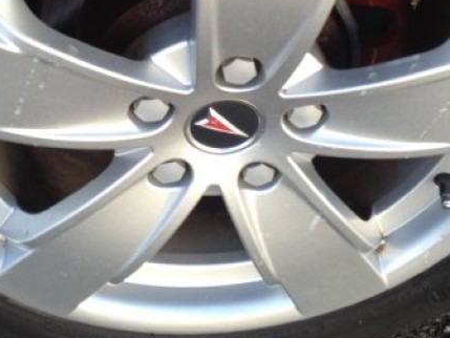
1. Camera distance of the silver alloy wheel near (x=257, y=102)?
4.0 feet
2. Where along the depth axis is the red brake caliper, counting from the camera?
4.3 feet
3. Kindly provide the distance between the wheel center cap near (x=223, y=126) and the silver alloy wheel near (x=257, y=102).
0.1 feet
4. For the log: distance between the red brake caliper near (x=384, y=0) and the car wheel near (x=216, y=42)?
0.6 feet
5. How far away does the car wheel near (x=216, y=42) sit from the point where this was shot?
3.9 feet
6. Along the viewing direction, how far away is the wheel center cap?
4.0 feet
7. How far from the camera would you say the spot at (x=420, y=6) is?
4.5 feet
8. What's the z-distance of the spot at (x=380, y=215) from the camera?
4.4 feet
